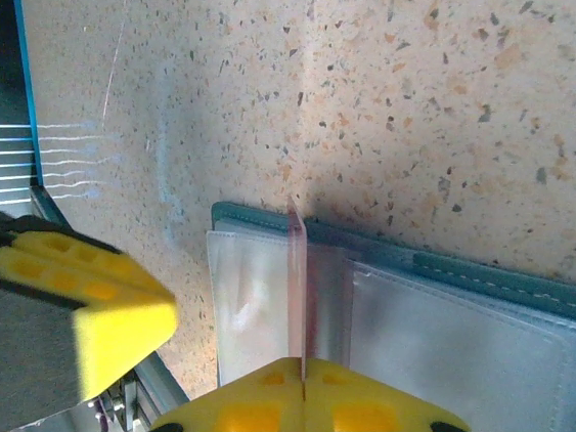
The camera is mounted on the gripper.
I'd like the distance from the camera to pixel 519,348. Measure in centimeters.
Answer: 8.2 cm
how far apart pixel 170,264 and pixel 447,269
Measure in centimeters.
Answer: 17.1 cm
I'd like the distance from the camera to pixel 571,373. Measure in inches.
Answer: 3.0 in
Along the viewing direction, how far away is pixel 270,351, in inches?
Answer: 5.7 in
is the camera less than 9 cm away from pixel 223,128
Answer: nope
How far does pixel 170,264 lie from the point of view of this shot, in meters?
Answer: 0.229 m
